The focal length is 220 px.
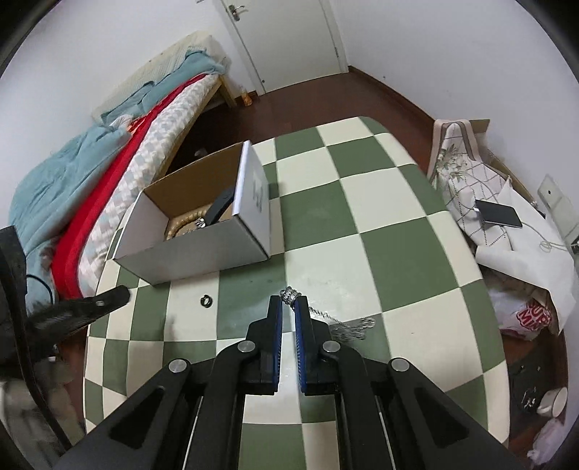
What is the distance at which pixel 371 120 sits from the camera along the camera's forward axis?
314mm

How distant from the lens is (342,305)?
7.10 inches

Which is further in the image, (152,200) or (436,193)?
(152,200)

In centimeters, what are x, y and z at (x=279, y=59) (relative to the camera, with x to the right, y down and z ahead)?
(-7.6, -175.0, 155.1)

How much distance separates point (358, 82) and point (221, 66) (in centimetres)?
116.8

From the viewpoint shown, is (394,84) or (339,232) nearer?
(339,232)

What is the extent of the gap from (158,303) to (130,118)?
204.3cm

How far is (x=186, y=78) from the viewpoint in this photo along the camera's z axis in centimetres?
125.9

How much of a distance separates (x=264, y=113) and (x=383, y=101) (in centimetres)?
90.8

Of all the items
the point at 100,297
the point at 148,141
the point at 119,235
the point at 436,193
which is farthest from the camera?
the point at 148,141

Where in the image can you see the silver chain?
(289,295)

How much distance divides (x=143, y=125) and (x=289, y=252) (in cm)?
106.7

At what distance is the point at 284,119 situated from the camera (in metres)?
1.361

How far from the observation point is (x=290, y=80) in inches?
69.01

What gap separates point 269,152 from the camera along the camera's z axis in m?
0.340

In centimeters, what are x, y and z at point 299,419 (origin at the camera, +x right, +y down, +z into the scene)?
(0.9, 13.7, 13.7)

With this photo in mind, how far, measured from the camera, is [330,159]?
28.4 cm

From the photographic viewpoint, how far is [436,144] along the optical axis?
0.495 m
